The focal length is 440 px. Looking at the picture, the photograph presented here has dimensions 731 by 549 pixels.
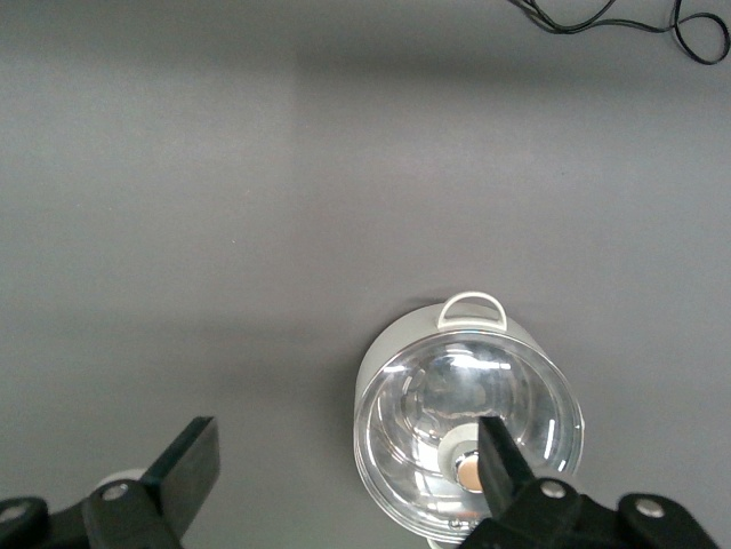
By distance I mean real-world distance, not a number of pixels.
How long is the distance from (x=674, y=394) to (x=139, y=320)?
2.362ft

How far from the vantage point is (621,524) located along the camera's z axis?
0.10m

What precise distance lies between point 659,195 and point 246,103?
52.5cm

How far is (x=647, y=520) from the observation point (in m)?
0.09

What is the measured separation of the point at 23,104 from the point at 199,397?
43.1 cm

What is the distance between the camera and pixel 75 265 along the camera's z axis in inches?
22.65

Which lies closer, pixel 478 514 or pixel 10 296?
pixel 478 514

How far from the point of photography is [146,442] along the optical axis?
0.61 m

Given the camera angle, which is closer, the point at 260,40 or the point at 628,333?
the point at 260,40

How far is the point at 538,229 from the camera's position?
556mm

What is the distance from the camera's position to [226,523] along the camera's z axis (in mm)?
630

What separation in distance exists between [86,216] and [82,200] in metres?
0.02

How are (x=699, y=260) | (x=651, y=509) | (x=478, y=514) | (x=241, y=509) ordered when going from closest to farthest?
(x=651, y=509), (x=478, y=514), (x=699, y=260), (x=241, y=509)

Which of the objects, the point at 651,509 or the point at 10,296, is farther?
the point at 10,296

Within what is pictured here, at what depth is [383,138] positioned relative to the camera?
543 mm

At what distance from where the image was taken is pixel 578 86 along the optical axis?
52.9cm

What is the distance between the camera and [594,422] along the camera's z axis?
59.4 centimetres

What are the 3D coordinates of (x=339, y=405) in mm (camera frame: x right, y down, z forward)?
(-39, 174, 598)

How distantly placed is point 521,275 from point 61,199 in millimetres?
599

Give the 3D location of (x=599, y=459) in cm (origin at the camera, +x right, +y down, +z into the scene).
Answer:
(31.7, 25.1, 60.2)

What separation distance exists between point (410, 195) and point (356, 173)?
7.2 cm

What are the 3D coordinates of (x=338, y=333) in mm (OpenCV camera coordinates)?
(-40, 75, 582)

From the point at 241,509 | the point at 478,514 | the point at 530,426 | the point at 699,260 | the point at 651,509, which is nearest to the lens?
the point at 651,509
